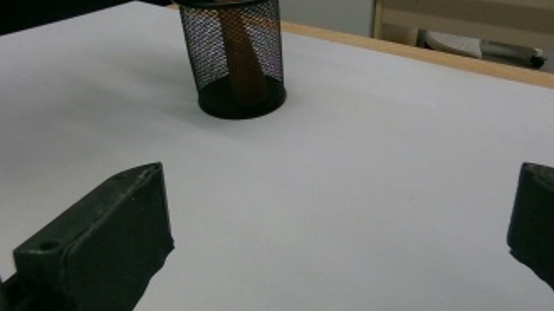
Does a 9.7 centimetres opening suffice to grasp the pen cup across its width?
yes

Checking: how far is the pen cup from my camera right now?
It's roughly 27.6 centimetres from the lens.

